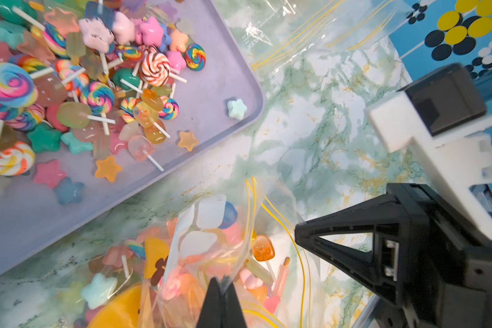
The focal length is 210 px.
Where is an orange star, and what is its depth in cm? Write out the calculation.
Position in the image: (107, 168)
Opposite edges: (96, 164), (119, 171)
Size in pixels = sqrt((119 - 96)**2 + (171 - 164)**2) = 24 px
Real size ~ 2.1 cm
Depth = focal length * real size / size in pixels = 210 * 2.1 / 24 = 18.4 cm
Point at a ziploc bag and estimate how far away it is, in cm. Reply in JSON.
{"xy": [279, 28], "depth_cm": 30.6}
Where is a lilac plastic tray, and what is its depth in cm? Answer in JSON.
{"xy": [5, 228], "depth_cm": 16.0}
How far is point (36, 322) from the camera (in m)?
0.158
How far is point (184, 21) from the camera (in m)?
0.247
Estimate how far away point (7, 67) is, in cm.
13.9
